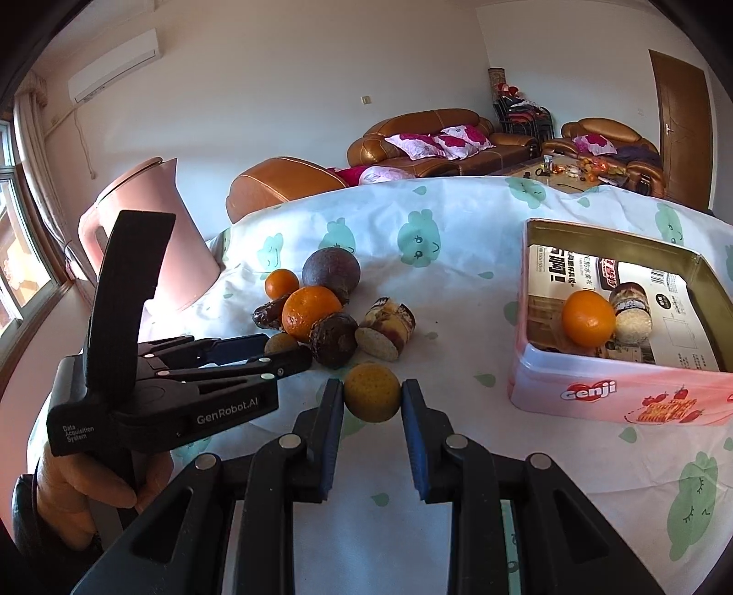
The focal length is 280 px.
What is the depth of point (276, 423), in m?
0.168
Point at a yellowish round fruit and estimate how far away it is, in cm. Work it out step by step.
Pixel: (372, 393)
Opposite edges: (372, 363), (372, 422)
Size in pixels = 422 − 363 = 59 px
Physical size ≈ 2.5 cm
Depth = focal length × physical size / size in pixels = 280 × 2.5 / 59 = 11.9 cm
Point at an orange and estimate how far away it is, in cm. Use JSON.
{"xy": [589, 316], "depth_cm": 13.3}
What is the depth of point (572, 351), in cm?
14.9
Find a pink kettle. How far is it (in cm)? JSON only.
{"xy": [189, 269], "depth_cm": 33.5}
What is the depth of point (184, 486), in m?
0.052
